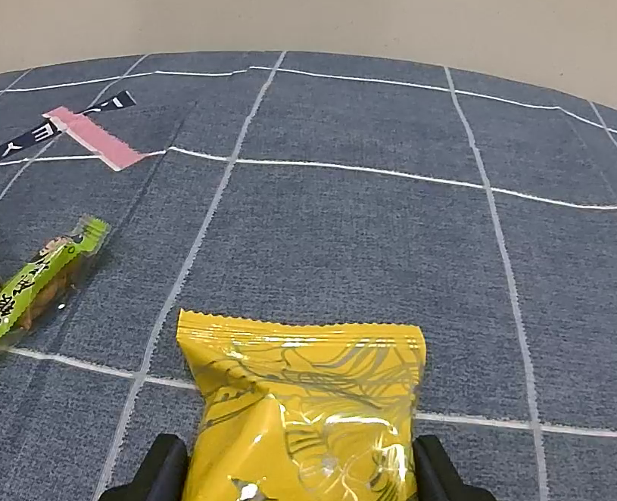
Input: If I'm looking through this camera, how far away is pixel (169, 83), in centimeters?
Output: 31 centimeters
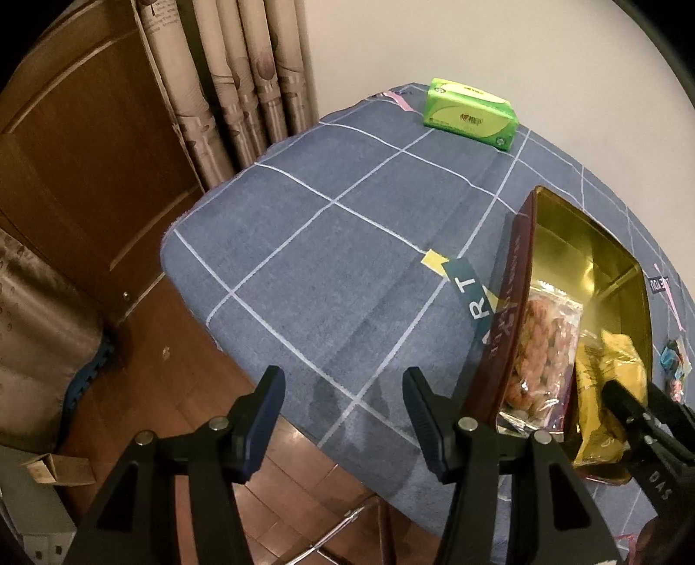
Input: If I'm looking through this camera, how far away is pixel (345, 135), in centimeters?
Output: 30 centimeters
